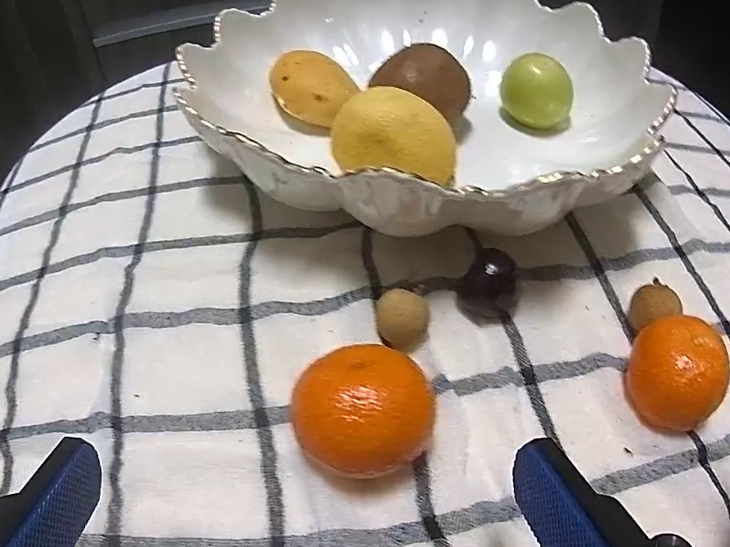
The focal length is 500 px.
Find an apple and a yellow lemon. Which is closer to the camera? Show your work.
Apple: pixel (538, 84), depth ≈ 25.8 cm
Yellow lemon: pixel (383, 125), depth ≈ 21.4 cm
Depths: 21.4 < 25.8
Closer to the camera: yellow lemon
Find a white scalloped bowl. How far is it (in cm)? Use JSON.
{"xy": [497, 172], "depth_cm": 26.1}
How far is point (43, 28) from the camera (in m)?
0.696
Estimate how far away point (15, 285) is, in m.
0.251
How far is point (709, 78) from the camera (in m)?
0.545
